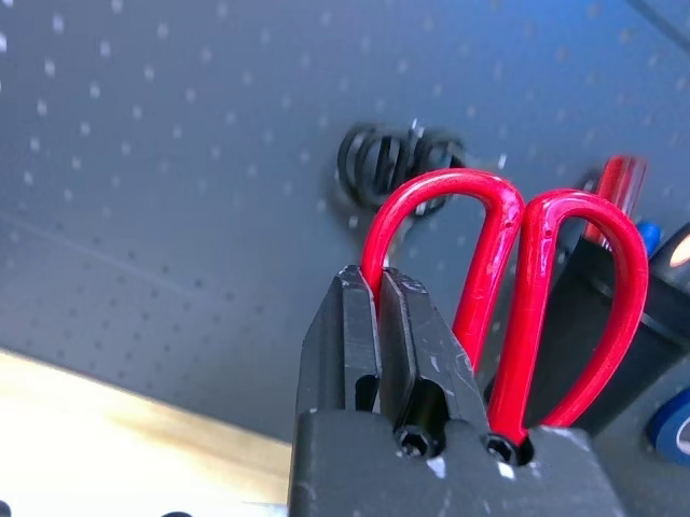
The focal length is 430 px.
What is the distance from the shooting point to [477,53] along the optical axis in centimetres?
23.2

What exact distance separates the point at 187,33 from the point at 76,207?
0.13 metres

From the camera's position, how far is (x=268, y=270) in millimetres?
301

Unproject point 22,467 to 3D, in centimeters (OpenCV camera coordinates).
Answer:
(-22.2, 14.2, 29.4)

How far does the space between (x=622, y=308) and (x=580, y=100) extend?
174mm

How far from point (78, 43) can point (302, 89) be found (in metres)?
0.12

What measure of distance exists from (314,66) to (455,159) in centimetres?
9.5

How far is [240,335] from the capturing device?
32.9 centimetres

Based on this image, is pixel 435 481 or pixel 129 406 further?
pixel 129 406

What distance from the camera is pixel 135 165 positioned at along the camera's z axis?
26.1cm

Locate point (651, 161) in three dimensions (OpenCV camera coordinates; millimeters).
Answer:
(197, -65, 267)

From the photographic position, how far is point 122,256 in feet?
0.96

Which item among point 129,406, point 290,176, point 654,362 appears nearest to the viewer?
point 654,362

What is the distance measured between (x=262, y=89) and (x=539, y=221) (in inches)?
7.27

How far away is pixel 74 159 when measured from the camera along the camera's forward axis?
259 millimetres

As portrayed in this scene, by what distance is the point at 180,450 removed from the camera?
35.1cm

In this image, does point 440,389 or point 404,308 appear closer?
point 440,389

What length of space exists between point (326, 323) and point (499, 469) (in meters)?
0.05

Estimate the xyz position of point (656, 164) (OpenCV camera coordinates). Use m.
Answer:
(0.201, -0.063, 0.268)

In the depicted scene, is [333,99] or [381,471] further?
[333,99]

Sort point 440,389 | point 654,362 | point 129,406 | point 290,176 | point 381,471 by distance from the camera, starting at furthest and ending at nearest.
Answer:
point 129,406
point 290,176
point 654,362
point 440,389
point 381,471

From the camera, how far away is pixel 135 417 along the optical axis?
35.4cm

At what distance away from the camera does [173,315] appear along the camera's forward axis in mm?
318
